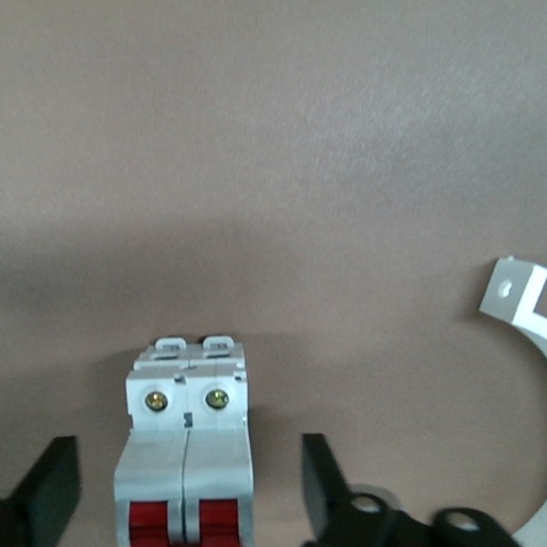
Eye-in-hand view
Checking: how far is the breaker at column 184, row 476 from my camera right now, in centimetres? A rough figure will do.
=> 12
